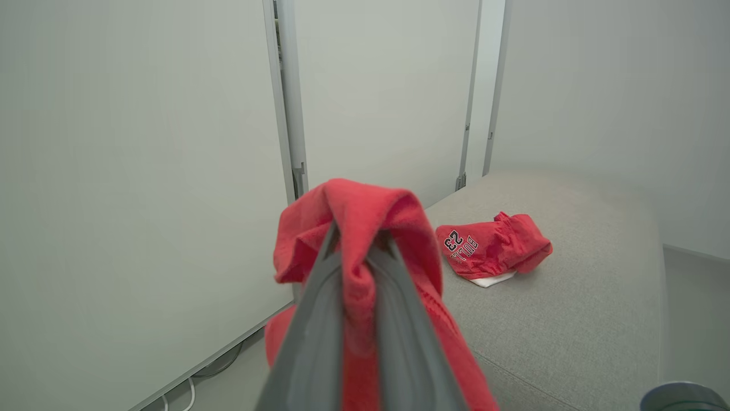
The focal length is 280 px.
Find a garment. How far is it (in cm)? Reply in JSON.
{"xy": [490, 250], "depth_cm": 49.3}
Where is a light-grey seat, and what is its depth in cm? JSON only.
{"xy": [561, 326], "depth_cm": 40.1}
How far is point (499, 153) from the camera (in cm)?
140.0
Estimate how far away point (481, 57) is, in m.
1.296
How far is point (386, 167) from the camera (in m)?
1.046
